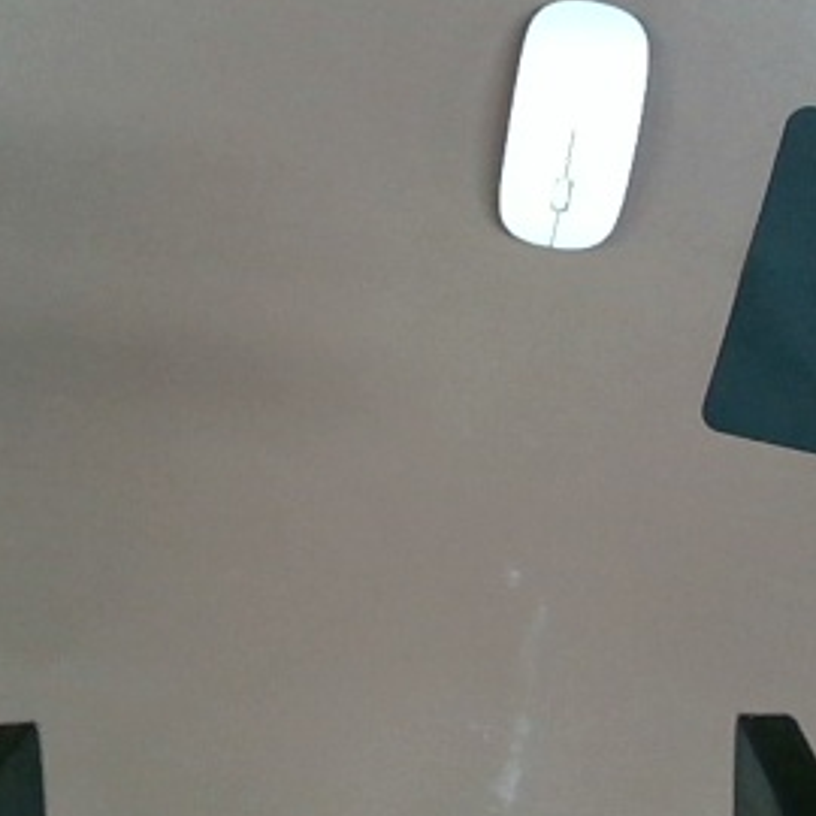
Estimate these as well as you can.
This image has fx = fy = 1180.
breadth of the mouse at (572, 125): 5.9 cm
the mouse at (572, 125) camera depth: 53.5 cm
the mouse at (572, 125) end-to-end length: 11.4 cm
